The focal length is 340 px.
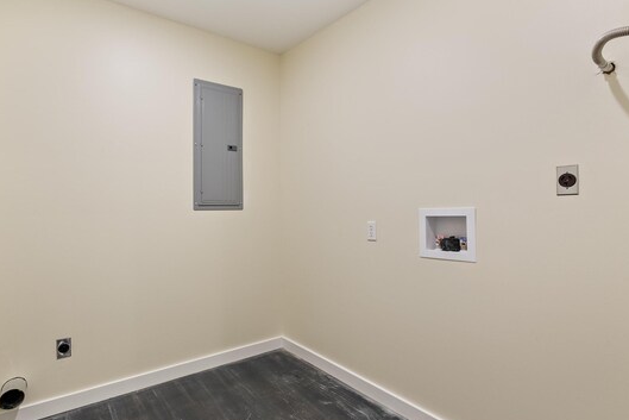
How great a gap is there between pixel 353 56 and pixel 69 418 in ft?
9.26

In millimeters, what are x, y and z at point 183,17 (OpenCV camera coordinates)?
(-932, -1366, 2343)

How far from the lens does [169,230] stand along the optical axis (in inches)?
93.0

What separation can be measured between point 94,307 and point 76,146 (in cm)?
100

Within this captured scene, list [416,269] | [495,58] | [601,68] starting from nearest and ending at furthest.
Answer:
[601,68], [495,58], [416,269]

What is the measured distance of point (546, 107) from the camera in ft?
4.77

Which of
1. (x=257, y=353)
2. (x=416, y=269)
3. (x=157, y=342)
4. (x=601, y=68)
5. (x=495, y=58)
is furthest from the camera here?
(x=257, y=353)

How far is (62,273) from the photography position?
1965 mm

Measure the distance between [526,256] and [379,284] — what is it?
0.85 meters

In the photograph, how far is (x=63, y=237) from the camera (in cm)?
197

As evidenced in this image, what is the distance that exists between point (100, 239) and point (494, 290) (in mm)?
2252

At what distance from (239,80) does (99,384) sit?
237 cm

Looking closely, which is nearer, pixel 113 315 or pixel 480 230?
pixel 480 230

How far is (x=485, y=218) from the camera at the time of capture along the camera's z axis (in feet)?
5.40

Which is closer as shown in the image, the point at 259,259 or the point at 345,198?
the point at 345,198

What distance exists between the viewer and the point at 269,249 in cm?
291

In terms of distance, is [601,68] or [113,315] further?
[113,315]

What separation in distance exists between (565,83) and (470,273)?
0.90 metres

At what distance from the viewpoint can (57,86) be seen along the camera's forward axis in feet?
6.38

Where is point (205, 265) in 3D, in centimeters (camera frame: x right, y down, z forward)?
(-84, 42, 254)

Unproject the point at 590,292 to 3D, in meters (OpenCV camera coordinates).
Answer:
(1.05, 0.31, 1.35)

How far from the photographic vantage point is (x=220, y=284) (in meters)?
2.62

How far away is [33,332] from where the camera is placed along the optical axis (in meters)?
1.88
